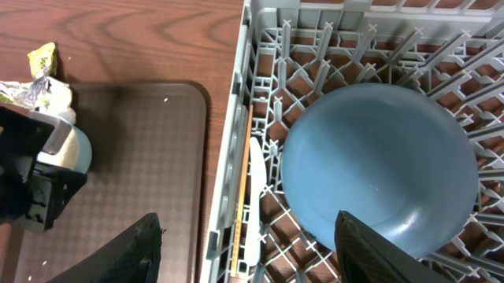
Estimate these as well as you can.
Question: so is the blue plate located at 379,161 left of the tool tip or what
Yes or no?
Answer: no

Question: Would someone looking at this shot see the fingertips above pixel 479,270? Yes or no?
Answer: yes

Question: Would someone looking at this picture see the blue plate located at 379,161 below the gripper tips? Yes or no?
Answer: no

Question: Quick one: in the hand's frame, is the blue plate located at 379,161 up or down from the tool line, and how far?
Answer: 4.5 cm down

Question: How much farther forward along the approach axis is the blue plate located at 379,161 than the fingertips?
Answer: 13.6 cm

